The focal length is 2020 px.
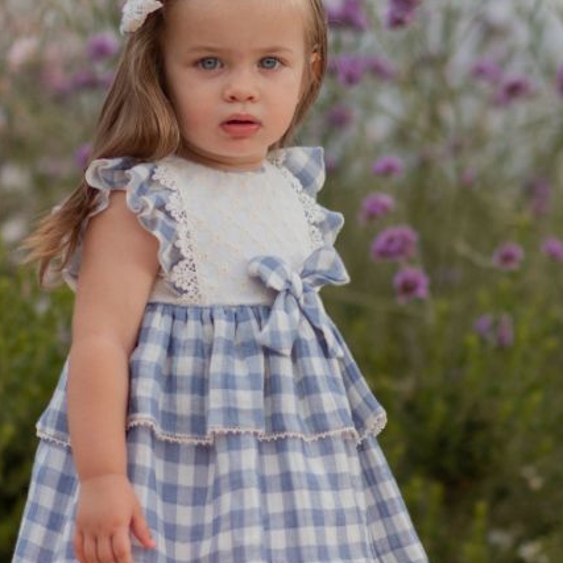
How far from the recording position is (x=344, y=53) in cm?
527

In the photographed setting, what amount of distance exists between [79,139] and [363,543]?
305 centimetres

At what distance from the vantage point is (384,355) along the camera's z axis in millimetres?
4402

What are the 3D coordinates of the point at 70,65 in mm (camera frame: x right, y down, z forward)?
(-618, -633, 5959)

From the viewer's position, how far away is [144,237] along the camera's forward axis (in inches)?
103

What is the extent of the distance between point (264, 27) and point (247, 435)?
1.74 ft

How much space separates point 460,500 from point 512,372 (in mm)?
313

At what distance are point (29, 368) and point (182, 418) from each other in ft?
5.19

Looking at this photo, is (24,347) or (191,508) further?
(24,347)

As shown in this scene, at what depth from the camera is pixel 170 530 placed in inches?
99.0

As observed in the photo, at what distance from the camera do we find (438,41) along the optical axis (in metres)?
5.64

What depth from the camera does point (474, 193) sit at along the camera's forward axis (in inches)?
198

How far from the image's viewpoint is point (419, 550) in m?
2.68

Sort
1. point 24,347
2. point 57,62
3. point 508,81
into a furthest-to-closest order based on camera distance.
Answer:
point 57,62 > point 508,81 > point 24,347

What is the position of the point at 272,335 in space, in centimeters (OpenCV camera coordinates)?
(-1, 7, 257)

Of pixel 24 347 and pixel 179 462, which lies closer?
pixel 179 462

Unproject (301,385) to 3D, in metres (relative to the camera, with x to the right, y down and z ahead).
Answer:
(0.03, 0.14, 2.62)

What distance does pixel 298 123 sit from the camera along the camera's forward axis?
2907mm

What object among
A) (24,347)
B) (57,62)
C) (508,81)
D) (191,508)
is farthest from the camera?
(57,62)

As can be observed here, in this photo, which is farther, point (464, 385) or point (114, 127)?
point (464, 385)

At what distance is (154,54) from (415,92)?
242 cm

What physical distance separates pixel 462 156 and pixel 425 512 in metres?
1.15

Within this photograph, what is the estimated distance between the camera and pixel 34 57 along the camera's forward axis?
19.3 ft
